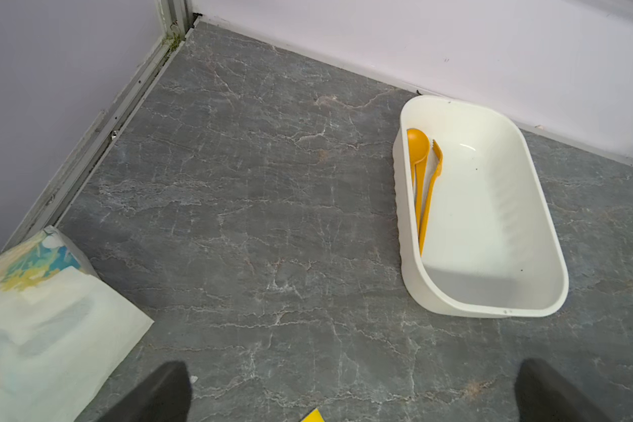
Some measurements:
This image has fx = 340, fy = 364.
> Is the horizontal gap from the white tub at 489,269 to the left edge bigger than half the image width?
yes
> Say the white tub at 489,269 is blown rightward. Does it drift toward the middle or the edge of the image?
the edge
